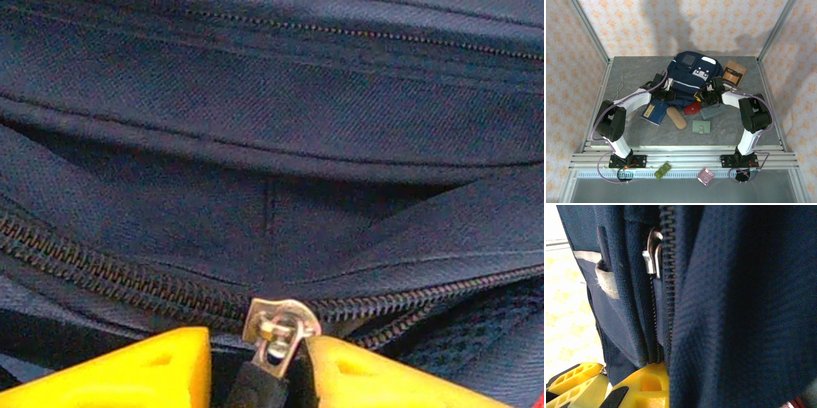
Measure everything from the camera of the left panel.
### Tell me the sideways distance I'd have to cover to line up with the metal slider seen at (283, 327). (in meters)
0.005 m to the right

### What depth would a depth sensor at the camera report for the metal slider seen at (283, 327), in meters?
About 0.093 m

